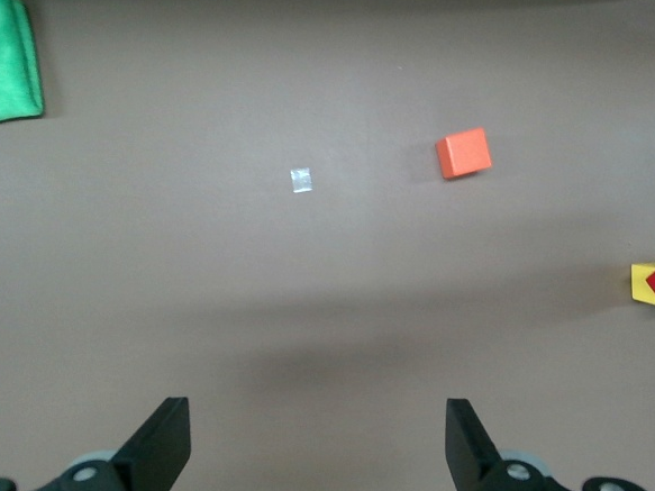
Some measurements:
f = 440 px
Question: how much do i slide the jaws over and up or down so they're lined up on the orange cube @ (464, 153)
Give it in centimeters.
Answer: 15.5 centimetres right; 14.1 centimetres up

